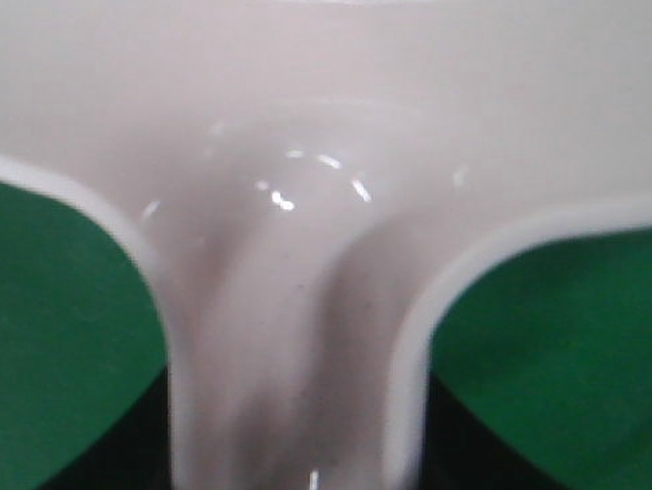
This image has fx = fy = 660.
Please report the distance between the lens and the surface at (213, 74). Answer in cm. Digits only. 12
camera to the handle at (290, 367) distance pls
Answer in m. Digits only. 0.11
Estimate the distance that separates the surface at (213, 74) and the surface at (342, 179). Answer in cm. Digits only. 3
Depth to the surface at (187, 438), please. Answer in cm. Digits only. 9
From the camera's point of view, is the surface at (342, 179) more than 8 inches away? no
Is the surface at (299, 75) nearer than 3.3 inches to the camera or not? no
